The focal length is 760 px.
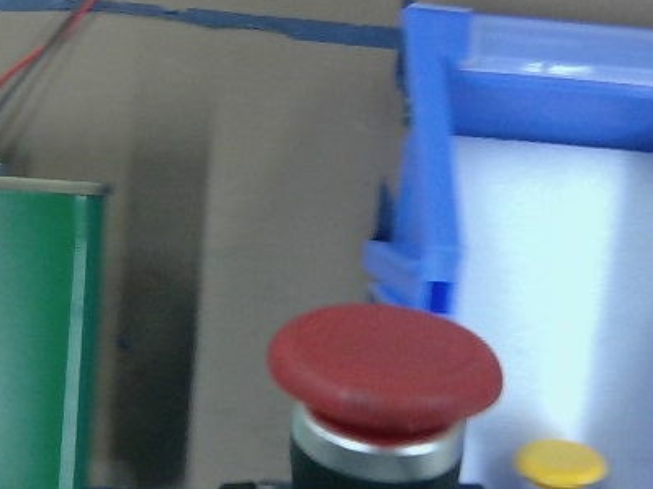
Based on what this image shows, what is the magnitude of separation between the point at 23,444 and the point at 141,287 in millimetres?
96

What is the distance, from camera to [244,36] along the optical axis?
364 mm

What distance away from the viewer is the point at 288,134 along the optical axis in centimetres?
37.0

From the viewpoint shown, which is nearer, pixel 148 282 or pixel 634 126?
pixel 634 126

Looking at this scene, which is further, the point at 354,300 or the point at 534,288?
the point at 354,300

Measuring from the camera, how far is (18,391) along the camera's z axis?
0.994 ft

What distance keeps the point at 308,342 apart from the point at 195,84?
256 mm

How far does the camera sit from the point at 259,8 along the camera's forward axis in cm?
36.3

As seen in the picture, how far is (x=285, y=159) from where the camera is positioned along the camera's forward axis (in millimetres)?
371

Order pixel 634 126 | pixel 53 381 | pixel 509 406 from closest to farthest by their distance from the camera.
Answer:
pixel 53 381 → pixel 634 126 → pixel 509 406

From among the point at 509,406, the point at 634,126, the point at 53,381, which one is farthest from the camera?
the point at 509,406

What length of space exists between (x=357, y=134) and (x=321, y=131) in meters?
0.018

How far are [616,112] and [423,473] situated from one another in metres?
0.248

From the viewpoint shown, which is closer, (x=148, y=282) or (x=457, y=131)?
(x=457, y=131)

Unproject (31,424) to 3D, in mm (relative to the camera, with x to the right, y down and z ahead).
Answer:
(-120, 73, 304)

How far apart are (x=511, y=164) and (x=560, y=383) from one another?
0.105 meters

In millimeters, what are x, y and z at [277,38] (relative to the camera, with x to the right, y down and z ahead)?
(-24, -99, 365)

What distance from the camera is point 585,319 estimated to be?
360mm

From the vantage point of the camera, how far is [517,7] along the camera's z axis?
0.373 metres

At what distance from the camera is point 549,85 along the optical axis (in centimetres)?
31.2

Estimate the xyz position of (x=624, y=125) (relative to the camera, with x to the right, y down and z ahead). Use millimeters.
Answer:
(129, -52, 336)

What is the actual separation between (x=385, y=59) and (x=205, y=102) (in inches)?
3.51

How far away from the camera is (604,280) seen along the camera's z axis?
359 millimetres
